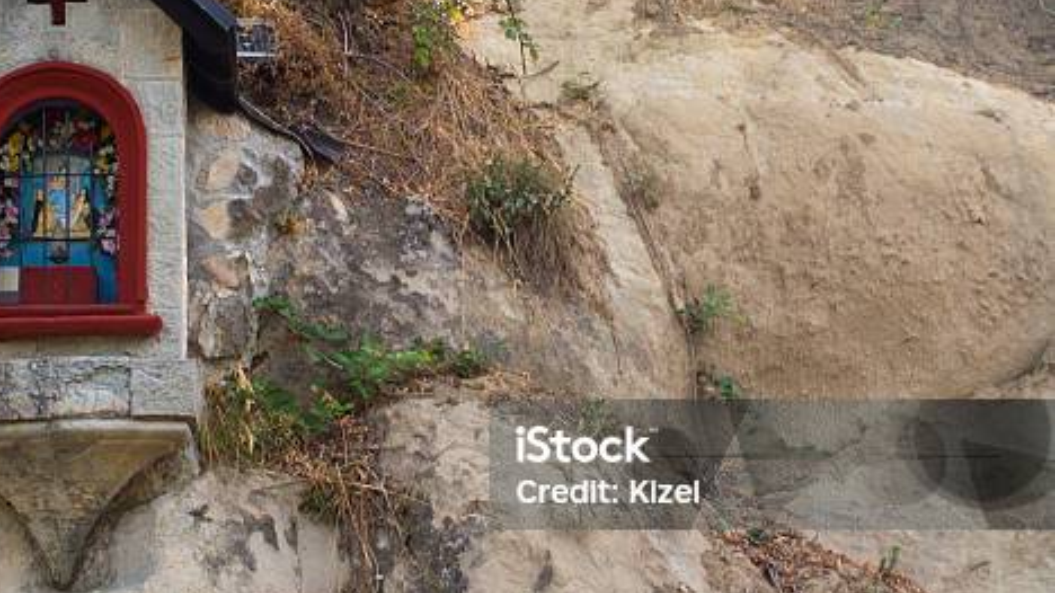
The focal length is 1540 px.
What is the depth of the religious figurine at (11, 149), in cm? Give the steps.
Opposite edges: (16, 130), (9, 172)
Real size: about 21.8 cm
Size in pixels = sqrt((16 - 9)^2 + (172 - 130)^2) = 43 px
Depth = focal length * real size / size in pixels = 1540 * 21.8 / 43 = 780.7 cm
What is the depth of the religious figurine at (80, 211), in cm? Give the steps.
Opposite edges: (82, 188), (80, 239)
Real size: about 25.8 cm
Size in pixels = sqrt((82 - 80)^2 + (239 - 188)^2) = 51 px
Depth = focal length * real size / size in pixels = 1540 * 25.8 / 51 = 779.1 cm
